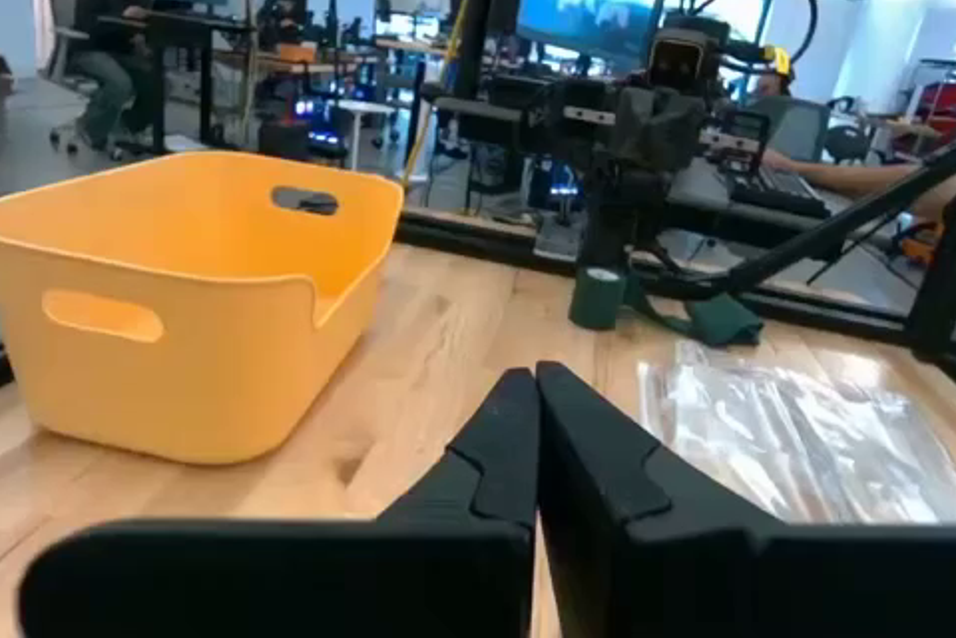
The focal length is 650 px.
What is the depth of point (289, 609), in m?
0.035
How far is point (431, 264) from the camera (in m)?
0.744
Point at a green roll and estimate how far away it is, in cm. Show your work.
Position in the image: (598, 286)
Opposite edges: (590, 327), (604, 269)
Span in pixels = sqrt((604 - 590)**2 + (327 - 269)**2) = 60 px
Physical span ~ 5.8 cm
Distance = focal length * physical span / span in pixels = 650 * 5.8 / 60 = 62.8 cm
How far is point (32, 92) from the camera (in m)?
4.663
